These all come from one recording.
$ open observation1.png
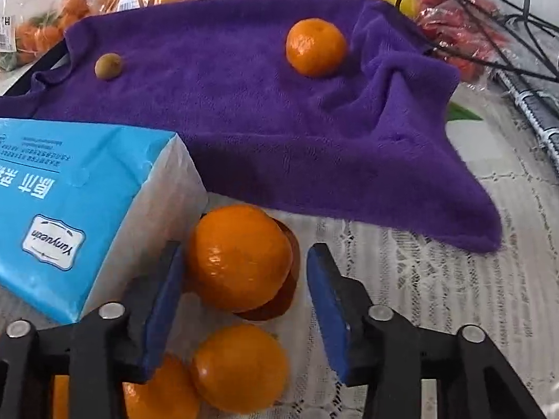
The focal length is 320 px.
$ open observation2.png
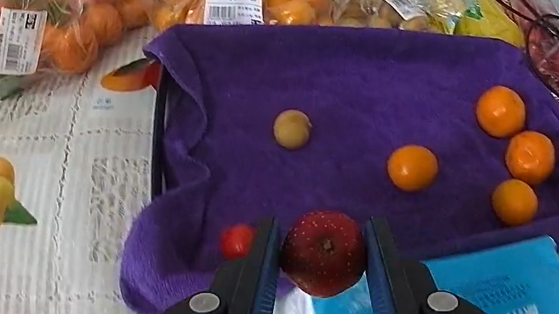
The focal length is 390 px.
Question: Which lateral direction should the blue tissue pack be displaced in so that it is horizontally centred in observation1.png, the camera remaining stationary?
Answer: Right.

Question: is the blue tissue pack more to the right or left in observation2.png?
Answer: Right.

